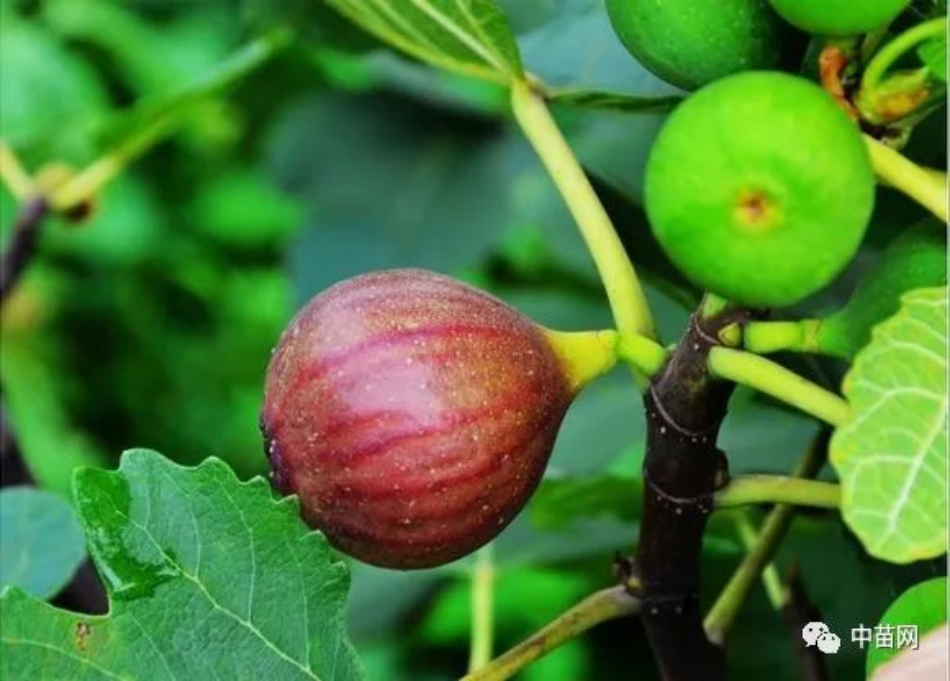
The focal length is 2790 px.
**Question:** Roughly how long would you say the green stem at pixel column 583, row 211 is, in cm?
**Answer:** Around 5.2 cm

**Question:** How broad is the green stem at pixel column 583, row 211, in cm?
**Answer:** Around 0.6 cm

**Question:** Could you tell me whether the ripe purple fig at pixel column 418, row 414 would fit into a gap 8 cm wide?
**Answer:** Yes

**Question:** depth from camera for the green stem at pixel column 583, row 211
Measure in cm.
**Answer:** Around 50.1 cm

